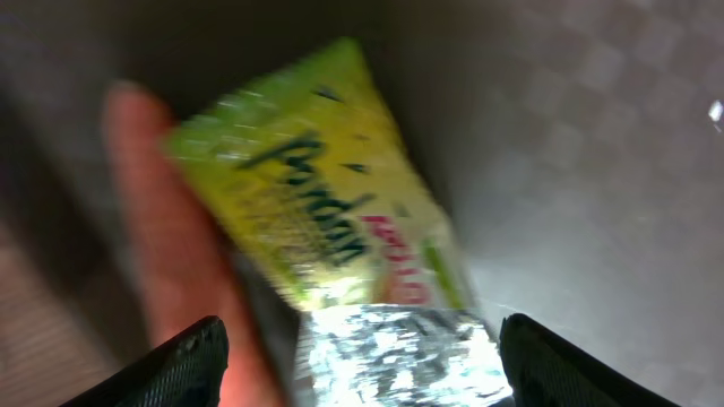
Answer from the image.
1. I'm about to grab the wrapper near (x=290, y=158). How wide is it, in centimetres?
About 5.3 cm
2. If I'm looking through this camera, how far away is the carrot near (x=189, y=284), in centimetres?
About 10.3 cm
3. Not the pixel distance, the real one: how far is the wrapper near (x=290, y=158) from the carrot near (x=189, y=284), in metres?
About 0.046 m
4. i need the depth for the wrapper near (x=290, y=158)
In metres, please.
About 0.101 m
